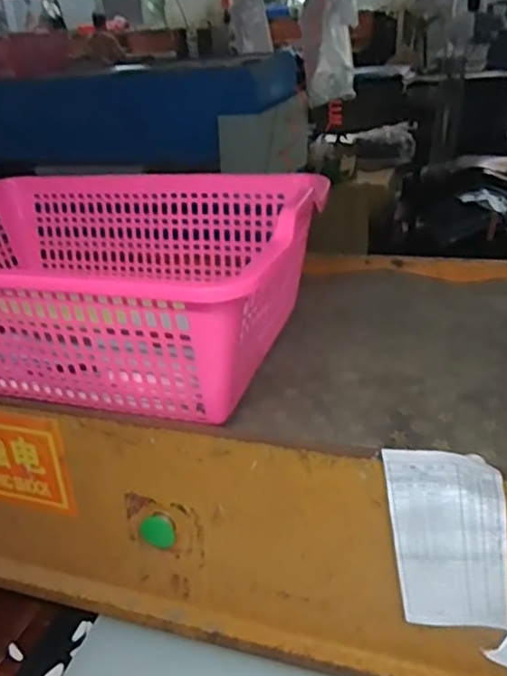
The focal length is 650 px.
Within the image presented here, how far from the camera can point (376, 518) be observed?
0.594m

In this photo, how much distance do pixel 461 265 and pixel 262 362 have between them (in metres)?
0.392

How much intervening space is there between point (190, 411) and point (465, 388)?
0.958ft

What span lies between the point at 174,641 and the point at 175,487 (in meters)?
0.216

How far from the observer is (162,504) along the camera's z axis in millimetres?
677

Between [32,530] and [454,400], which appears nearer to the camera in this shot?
[454,400]

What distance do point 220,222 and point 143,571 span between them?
0.462 m

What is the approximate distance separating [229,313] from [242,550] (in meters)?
0.264

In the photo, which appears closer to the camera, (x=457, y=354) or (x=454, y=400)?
(x=454, y=400)

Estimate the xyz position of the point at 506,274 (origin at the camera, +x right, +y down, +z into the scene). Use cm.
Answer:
(35.3, -8.6, 95.1)

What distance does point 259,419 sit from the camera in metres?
0.667

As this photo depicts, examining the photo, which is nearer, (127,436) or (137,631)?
(127,436)

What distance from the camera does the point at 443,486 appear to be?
55.6 centimetres

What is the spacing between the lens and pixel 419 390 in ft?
2.273

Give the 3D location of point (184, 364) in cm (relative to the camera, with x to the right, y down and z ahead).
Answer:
(-6.7, 2.7, 61.2)

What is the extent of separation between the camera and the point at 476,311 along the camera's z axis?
0.871 meters

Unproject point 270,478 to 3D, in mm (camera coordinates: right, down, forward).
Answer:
(15, 137, 615)

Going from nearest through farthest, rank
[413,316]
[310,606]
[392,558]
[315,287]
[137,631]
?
[392,558] → [310,606] → [137,631] → [413,316] → [315,287]

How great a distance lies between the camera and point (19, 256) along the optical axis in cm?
97.4

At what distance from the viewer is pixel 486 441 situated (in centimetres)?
62.2

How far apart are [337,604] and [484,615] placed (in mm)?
142

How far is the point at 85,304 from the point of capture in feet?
1.972

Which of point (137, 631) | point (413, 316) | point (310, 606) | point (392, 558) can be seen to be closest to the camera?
point (392, 558)
